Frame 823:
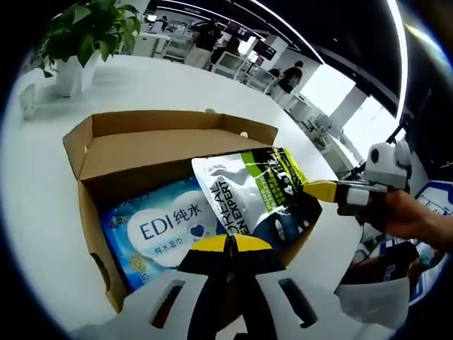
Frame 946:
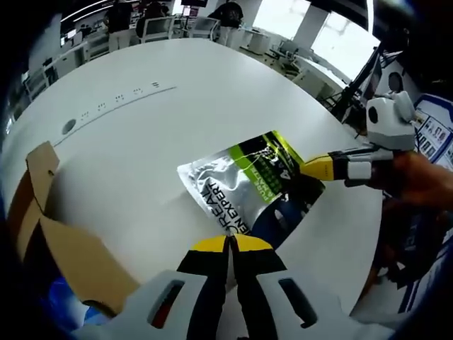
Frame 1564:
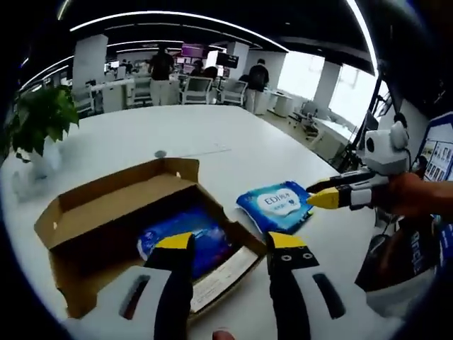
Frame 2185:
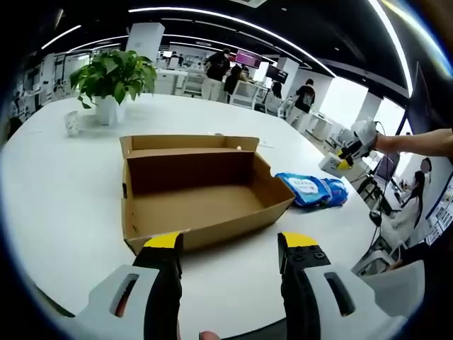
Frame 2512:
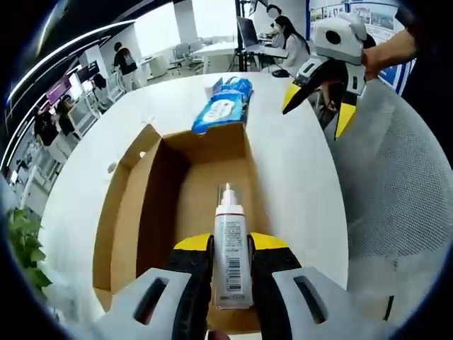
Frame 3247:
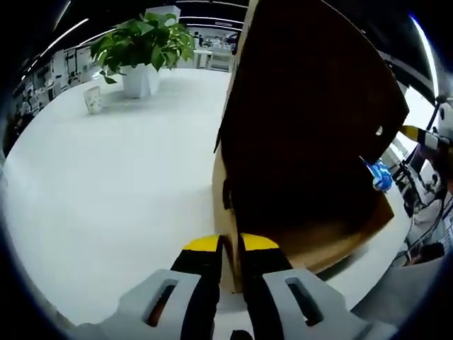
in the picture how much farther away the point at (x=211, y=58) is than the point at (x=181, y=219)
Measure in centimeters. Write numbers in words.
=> two hundred nineteen centimetres
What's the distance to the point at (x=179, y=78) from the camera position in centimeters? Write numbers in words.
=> sixty-one centimetres
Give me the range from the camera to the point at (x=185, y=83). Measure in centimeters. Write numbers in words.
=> fifty-five centimetres
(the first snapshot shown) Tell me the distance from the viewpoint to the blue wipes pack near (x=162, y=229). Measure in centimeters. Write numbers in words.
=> fourteen centimetres
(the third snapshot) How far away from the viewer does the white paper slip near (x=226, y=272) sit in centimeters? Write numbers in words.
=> fifteen centimetres
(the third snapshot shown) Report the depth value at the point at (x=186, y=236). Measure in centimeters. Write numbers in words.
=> ten centimetres
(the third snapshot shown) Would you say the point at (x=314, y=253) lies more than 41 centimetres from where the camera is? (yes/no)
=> no
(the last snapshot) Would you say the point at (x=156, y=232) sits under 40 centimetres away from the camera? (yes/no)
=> yes
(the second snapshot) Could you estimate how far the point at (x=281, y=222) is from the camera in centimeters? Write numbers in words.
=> fifteen centimetres
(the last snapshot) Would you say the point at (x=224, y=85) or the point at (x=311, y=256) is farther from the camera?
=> the point at (x=224, y=85)
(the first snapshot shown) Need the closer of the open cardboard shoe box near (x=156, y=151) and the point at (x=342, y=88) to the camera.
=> the open cardboard shoe box near (x=156, y=151)
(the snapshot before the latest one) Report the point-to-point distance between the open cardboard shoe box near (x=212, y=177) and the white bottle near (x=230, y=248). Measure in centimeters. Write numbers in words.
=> twenty centimetres
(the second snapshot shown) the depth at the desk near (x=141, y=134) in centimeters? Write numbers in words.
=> eighteen centimetres
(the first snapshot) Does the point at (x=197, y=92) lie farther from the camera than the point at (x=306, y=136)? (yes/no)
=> no
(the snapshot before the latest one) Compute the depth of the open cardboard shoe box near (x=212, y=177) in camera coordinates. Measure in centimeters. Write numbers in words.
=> twenty-nine centimetres
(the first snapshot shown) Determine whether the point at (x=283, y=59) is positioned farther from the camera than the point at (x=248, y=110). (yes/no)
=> yes
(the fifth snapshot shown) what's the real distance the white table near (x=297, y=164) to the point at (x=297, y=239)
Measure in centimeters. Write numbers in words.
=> sixteen centimetres
